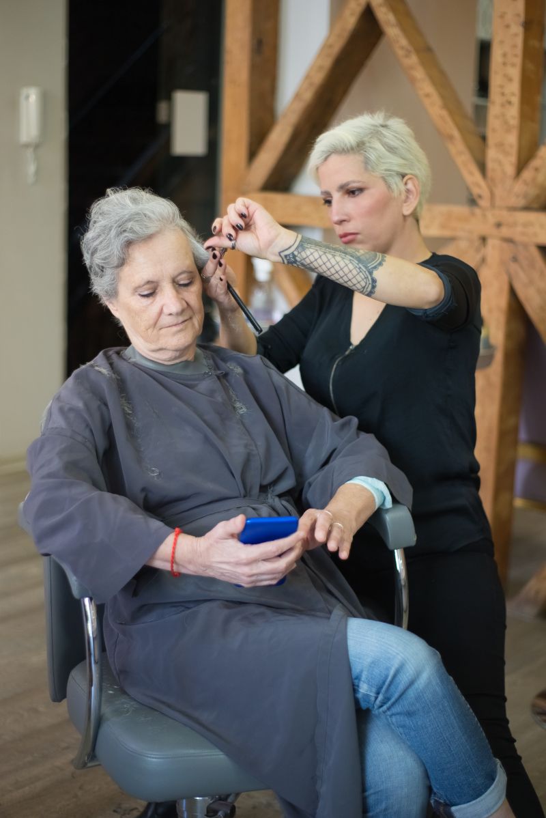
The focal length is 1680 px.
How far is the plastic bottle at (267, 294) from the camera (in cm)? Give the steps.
Endpoints: (252, 259), (272, 324)
True span: about 16.7 cm
Apparent span = sqrt((272 - 252)^2 + (324 - 259)^2) = 68 px
Depth = focal length * true span / apparent span = 1680 * 16.7 / 68 = 412.6 cm
